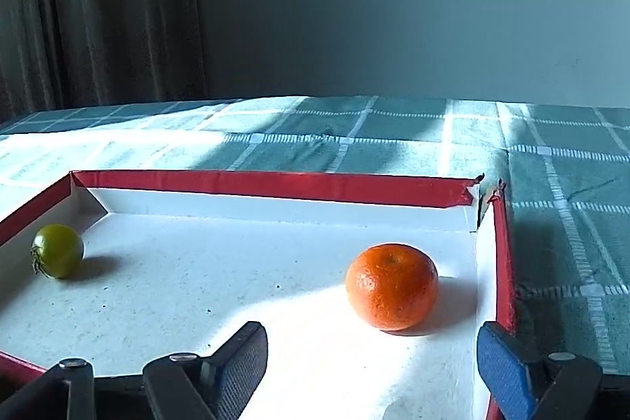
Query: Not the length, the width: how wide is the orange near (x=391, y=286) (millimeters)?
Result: 44 millimeters
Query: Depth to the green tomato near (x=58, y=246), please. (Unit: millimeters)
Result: I'd say 267 millimeters.
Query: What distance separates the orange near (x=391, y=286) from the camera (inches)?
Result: That's 8.9 inches.
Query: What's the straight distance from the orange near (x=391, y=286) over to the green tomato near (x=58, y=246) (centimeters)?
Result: Straight line: 20.5 centimeters.
